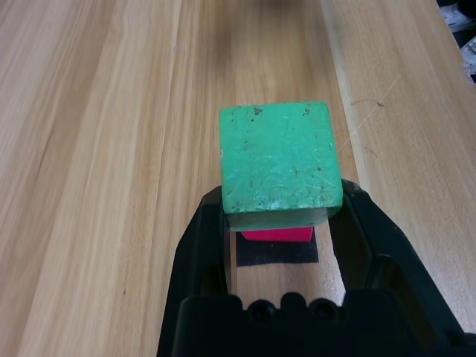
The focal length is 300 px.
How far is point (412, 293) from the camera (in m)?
0.07
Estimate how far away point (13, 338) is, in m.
0.18
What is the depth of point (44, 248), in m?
0.21
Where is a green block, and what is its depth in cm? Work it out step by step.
Pixel: (281, 176)
Endpoints: (221, 170), (337, 161)
Size in pixels = √((337 - 221)² + (170 - 161)²) = 116 px
True size ≈ 3.8 cm
Distance = focal length · true size / size in pixels = 300 · 3.8 / 116 = 9.8 cm
